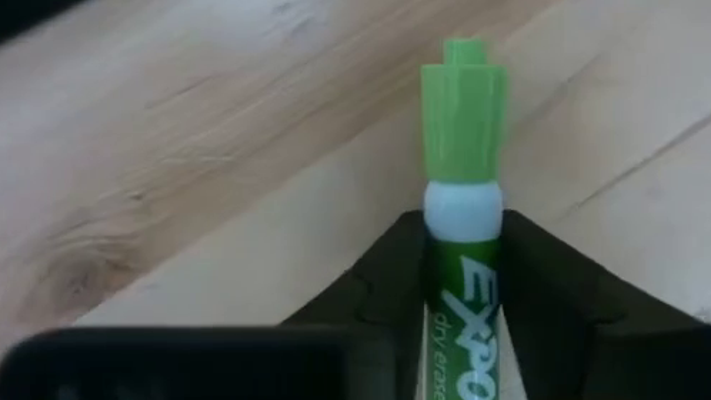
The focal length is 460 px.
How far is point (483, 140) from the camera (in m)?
0.085
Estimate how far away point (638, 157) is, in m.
0.090
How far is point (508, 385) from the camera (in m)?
0.106
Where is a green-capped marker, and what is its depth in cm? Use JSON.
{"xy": [463, 202], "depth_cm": 8.5}
